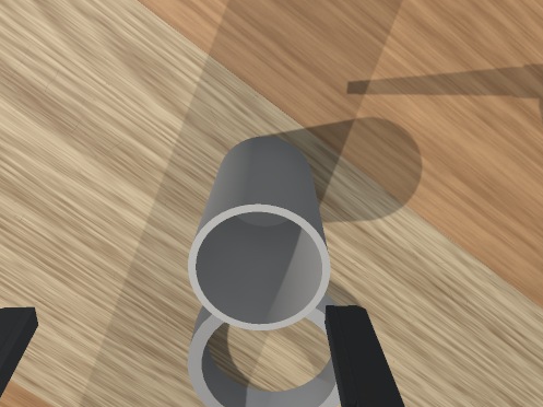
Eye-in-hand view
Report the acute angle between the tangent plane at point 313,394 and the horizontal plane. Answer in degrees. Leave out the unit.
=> 90
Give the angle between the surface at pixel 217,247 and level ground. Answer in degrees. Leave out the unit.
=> 89
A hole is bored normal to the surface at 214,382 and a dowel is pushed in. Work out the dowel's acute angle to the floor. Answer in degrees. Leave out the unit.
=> 0
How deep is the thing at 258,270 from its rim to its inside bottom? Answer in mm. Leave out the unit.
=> 84
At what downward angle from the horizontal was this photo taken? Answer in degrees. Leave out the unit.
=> 67
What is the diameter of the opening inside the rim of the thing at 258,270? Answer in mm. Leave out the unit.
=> 47
